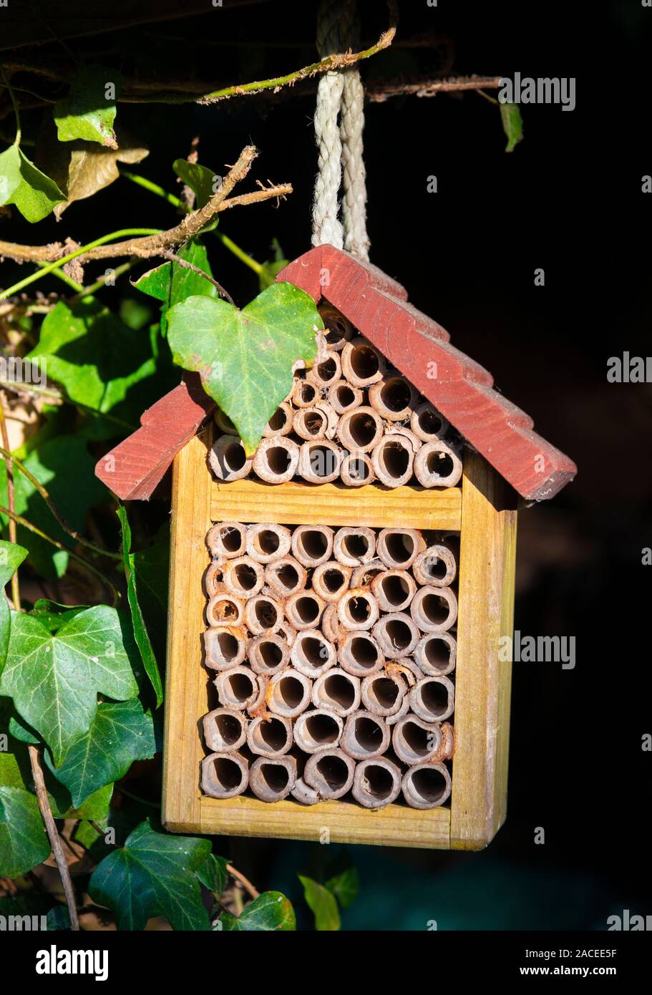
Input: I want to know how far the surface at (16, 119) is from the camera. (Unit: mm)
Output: Approx. 458 mm
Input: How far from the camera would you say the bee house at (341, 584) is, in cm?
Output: Approx. 40.2 cm
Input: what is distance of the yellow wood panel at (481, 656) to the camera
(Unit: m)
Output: Approx. 0.383 m
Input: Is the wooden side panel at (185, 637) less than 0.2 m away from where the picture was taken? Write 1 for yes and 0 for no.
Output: 0
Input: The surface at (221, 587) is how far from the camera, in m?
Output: Approx. 0.403 m
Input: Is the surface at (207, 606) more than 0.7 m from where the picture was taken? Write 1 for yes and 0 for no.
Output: 0
